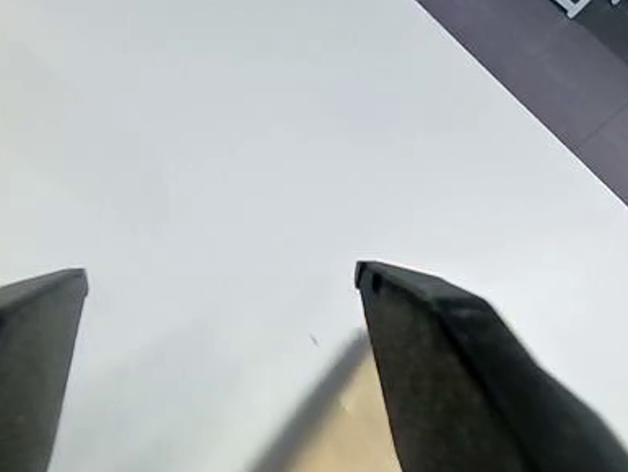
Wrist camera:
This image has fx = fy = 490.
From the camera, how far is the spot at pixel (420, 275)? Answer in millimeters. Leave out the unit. 92
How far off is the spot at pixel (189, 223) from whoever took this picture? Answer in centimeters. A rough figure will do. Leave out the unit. 19
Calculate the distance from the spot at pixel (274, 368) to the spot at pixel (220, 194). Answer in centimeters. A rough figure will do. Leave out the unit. 7
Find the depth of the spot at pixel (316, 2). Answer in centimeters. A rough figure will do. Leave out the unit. 32
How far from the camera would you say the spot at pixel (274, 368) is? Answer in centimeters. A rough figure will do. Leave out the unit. 17
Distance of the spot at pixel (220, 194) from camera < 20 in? yes
